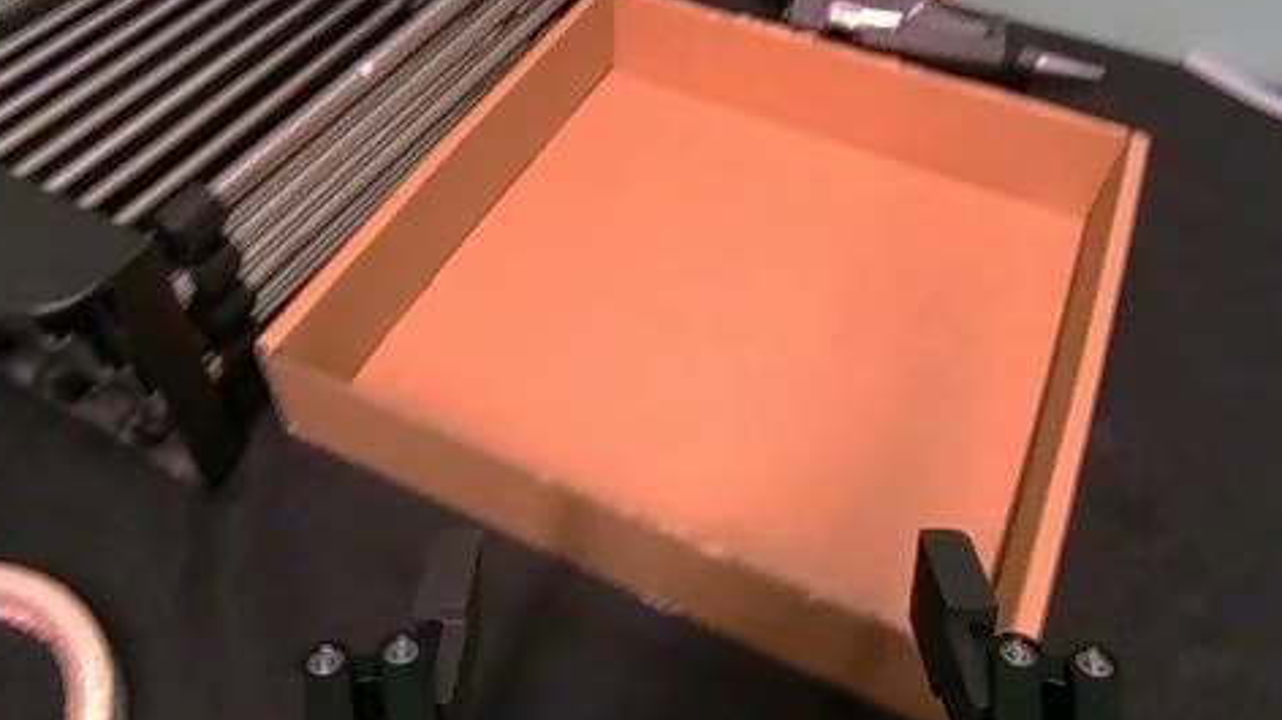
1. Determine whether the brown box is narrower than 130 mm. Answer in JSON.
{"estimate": false}
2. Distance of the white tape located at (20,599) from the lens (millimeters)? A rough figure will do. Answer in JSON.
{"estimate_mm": 257}
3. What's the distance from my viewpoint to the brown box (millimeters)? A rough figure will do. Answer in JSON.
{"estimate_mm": 343}
